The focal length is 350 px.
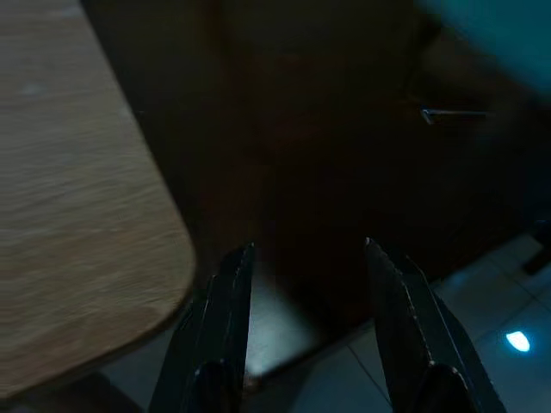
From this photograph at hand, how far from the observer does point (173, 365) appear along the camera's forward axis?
6.5 centimetres

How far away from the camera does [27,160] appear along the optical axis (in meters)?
0.15

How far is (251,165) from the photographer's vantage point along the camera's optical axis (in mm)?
186

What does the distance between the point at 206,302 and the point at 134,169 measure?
94 millimetres

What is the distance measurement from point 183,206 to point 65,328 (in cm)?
7.1

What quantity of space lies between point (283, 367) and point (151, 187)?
0.09 metres

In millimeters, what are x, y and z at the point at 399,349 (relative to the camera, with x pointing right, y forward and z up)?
(26, 77, -33)

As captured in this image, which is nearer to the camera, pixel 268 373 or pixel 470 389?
pixel 470 389

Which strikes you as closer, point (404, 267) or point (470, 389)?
point (470, 389)

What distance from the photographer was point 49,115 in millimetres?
170

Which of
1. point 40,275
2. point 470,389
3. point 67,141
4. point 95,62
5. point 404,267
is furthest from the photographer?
point 95,62

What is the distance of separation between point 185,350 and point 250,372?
0.187ft

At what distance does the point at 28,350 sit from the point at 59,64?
17.5cm

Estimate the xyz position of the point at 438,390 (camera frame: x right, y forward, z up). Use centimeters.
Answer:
(3.0, 6.6, -3.6)

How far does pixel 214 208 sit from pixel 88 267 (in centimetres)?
6.1

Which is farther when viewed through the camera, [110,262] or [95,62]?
[95,62]

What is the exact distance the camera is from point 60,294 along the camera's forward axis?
0.356 ft

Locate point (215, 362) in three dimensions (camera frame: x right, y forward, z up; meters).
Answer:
(-0.013, 0.066, -0.030)

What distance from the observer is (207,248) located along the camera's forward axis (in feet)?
0.48

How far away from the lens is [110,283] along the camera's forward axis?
0.371 ft

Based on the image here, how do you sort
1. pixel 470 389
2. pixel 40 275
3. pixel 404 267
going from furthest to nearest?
pixel 40 275 > pixel 404 267 > pixel 470 389

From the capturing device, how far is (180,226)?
13.3cm

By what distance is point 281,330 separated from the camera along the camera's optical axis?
0.420 feet
